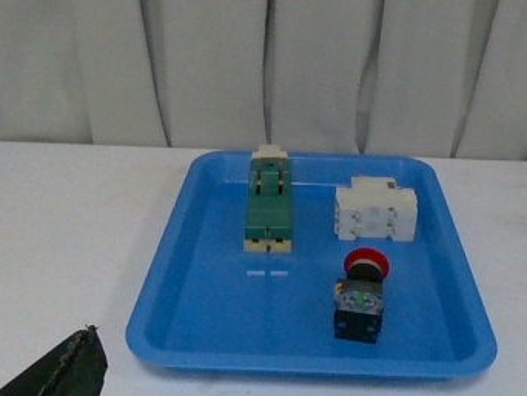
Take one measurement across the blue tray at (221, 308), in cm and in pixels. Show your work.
Real size ~ 25.5 cm
Edges: (155, 260), (469, 269)
Apparent size = sqrt((469 - 155)**2 + (269 - 260)**2) = 314 px
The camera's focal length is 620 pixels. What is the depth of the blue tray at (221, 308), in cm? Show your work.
Distance = focal length * real size / apparent size = 620 * 25.5 / 314 = 50.4 cm
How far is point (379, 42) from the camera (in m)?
0.665
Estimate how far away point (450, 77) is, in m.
0.679
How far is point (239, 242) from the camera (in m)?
0.582
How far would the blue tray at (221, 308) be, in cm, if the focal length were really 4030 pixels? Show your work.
Distance = focal length * real size / apparent size = 4030 * 25.5 / 314 = 327.3 cm
